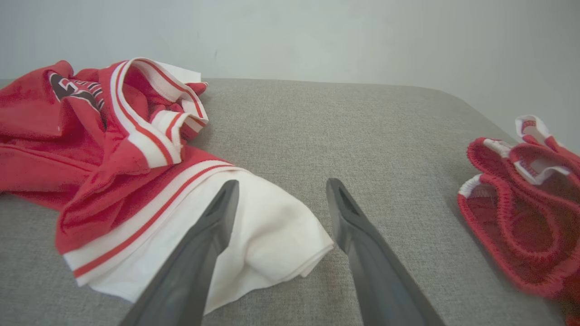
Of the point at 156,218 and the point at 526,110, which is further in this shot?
the point at 526,110

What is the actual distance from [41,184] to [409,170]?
280 millimetres

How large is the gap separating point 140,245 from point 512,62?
0.785 meters

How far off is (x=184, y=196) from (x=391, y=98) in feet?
1.043

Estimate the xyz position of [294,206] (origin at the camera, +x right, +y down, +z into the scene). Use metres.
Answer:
(0.002, 0.016, 0.133)

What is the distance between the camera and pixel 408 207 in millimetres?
173

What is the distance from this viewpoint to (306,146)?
217 millimetres

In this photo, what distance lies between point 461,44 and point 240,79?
19.55 inches

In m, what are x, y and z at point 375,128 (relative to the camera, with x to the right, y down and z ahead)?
(0.096, -0.058, 0.251)

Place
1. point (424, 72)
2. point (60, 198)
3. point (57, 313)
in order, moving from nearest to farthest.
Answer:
point (57, 313) → point (60, 198) → point (424, 72)

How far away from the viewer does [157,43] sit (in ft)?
1.553

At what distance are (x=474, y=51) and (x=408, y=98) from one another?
328mm

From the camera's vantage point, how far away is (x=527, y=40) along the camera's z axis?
18.42 inches

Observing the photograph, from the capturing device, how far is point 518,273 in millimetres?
131

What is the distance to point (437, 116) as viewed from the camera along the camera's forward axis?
296mm

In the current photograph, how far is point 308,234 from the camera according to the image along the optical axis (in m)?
0.128

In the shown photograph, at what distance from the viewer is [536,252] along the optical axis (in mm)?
127

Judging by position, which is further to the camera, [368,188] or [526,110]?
[526,110]

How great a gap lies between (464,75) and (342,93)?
16.04 inches

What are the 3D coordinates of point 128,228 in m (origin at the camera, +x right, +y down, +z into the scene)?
(-0.092, 0.028, 0.124)

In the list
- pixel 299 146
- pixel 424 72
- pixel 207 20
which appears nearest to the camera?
pixel 299 146

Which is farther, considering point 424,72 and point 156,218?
point 424,72

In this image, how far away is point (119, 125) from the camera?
150 mm
